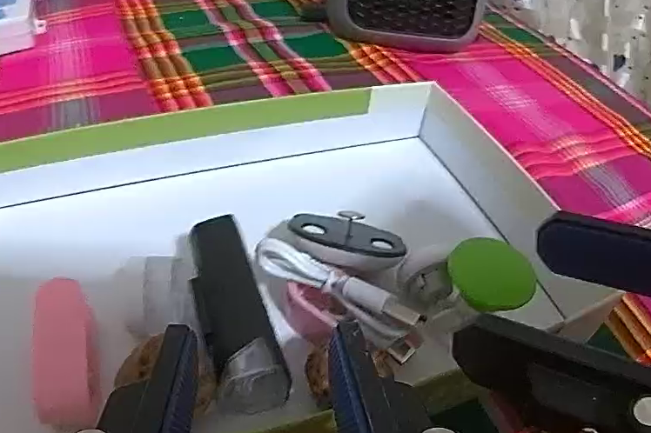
(1) If you stood in front of the camera, facing it, which way, left or right, would you turn your head to look straight at the pink bar at pixel 63,352?
Solution: Right
(2) From the camera, which is not to the right of the other, the pink bar at pixel 63,352 or the torch at pixel 232,309?
Solution: The pink bar
(3) Trimming the picture strip by strip from its top, does the pink bar at pixel 63,352 survive longer than the grey oval gadget at pixel 345,235?
Solution: Yes
(4) Which side of the grey oval gadget at pixel 345,235 is the inner side, facing the torch at pixel 232,309, in the image, left or right?
Solution: Left
